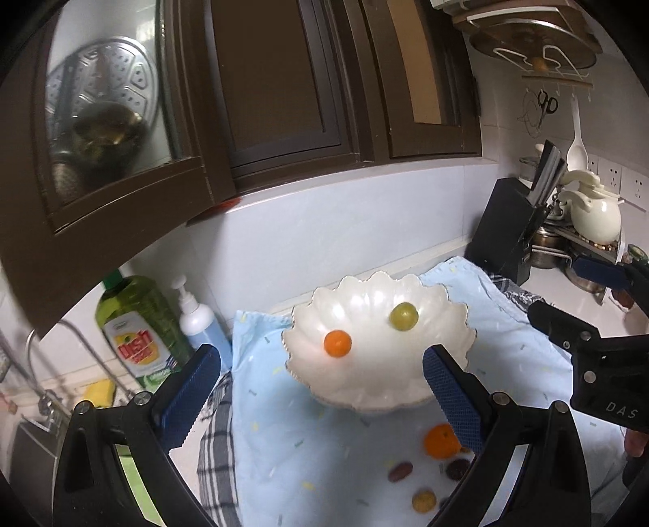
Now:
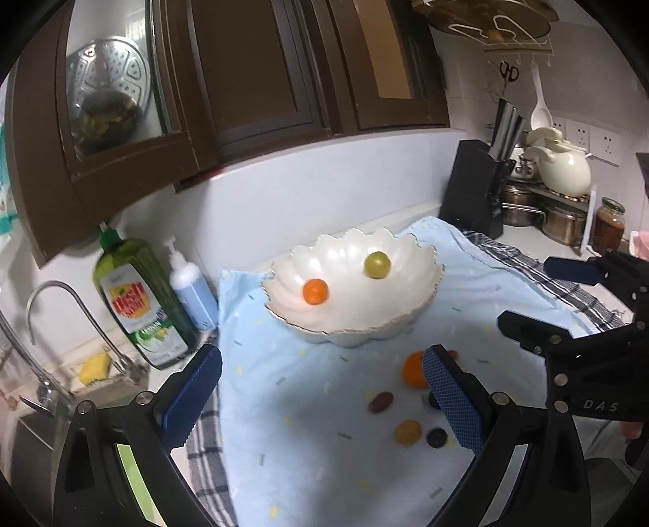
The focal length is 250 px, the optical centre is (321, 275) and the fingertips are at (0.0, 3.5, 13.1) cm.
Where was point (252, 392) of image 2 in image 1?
[269, 451]
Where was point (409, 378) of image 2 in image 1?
[430, 448]
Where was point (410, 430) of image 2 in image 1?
[426, 501]
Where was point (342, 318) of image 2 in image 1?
[365, 375]
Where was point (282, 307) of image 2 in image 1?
[302, 361]
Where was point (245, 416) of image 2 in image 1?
[261, 476]
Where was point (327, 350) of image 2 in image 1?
[348, 412]
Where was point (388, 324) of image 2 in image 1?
[412, 387]
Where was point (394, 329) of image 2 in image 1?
[418, 394]
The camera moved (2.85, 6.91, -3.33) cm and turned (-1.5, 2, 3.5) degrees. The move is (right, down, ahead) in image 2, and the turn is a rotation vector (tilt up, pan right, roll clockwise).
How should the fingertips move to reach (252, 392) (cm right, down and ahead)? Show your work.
Same point in image 1: (269, 451)
Lens distortion: too large to triangulate
Depth ≈ 29.3 cm
Right of the camera ≈ -9.0 cm
Down from the camera ≈ 15.3 cm
Offset = (right, down, depth) − fingertips = (-9.0, 15.3, 29.3) − (0.0, 3.5, 13.1) = (-9.0, 11.8, 16.2) cm
Between the fingers? no
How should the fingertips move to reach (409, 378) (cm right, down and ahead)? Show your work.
Same point in image 1: (430, 448)
Lens distortion: too large to triangulate
Depth ≈ 25.4 cm
Right of the camera ≈ 10.0 cm
Down from the camera ≈ 11.6 cm
Offset = (right, down, depth) − fingertips = (10.0, 11.6, 25.4) − (0.0, 3.5, 13.1) = (10.0, 8.1, 12.3) cm
Between the fingers? no
